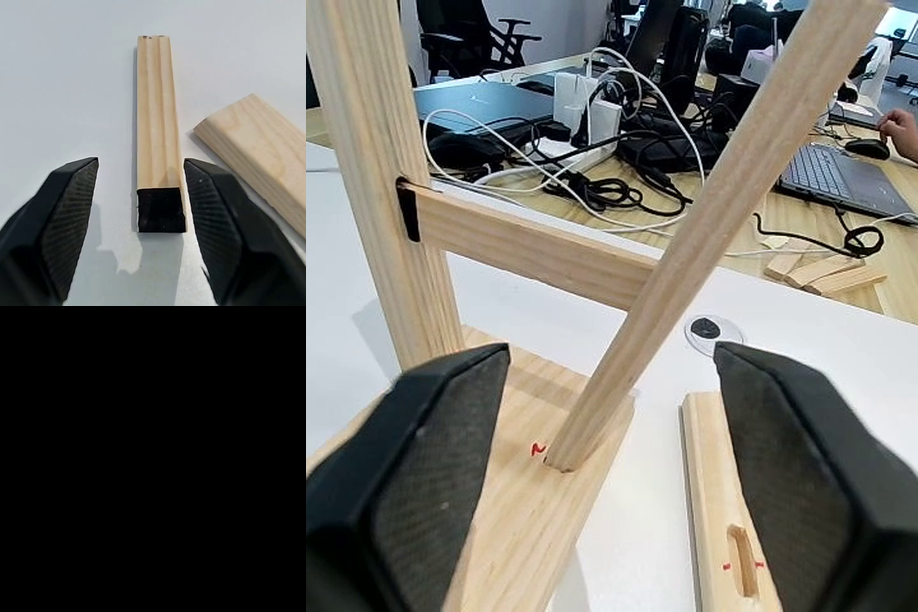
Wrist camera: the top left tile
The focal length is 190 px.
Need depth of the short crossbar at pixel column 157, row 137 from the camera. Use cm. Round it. 13
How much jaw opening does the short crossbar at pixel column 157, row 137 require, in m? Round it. 0.03
